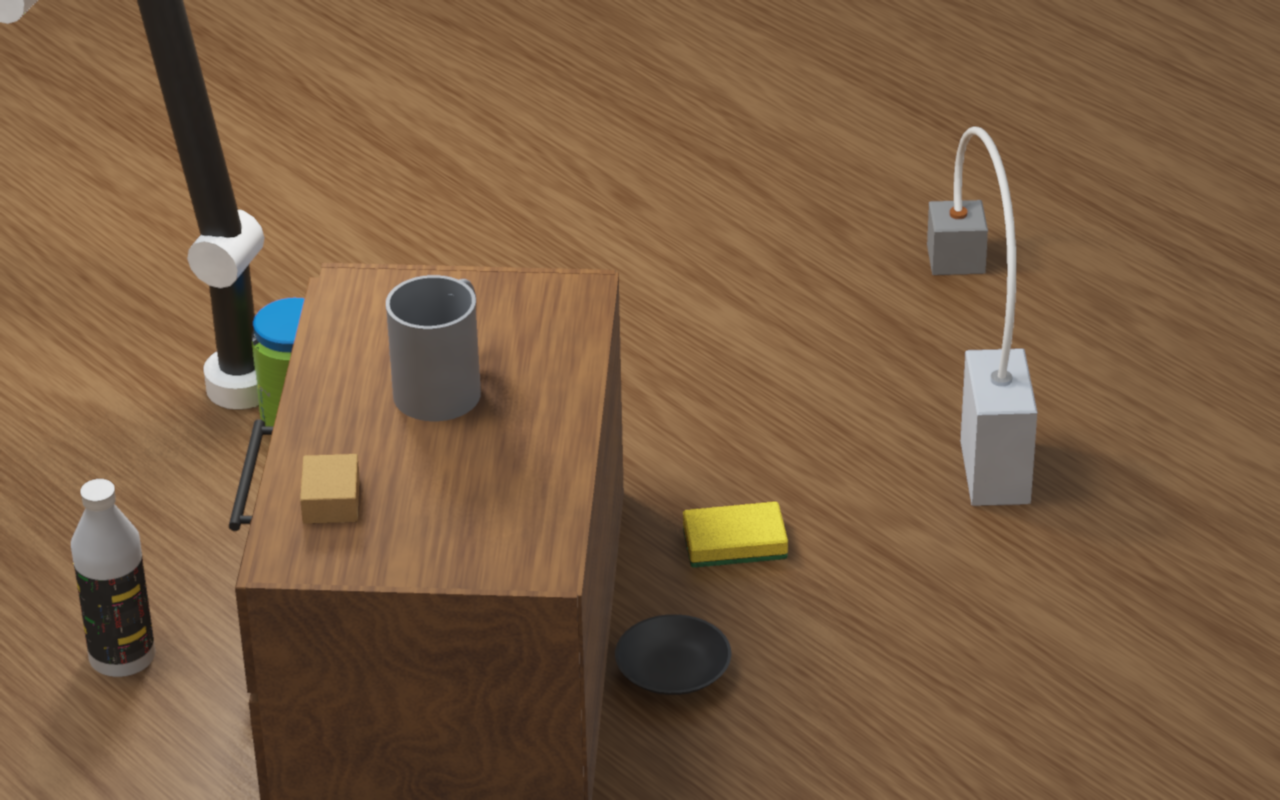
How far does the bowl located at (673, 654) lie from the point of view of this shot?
I'd estimate 10.2 feet.
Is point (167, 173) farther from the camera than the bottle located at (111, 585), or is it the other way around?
Farther: point (167, 173)
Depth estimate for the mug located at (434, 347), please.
Roughly 9.6 feet from the viewpoint.
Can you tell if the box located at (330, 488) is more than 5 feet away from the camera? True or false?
true
